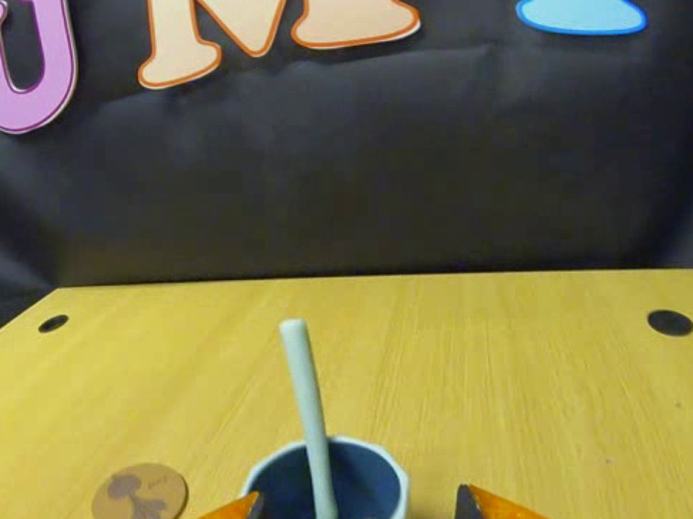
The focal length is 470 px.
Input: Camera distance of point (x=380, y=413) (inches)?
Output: Around 12.2 in.
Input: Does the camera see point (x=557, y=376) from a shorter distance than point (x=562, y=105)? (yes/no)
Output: Yes.
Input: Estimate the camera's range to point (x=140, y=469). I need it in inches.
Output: Around 10.5 in.
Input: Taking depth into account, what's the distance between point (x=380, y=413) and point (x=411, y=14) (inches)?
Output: Around 18.6 in.
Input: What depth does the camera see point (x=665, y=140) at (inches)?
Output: Around 17.6 in.
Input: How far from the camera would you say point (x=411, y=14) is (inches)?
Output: Around 17.7 in.
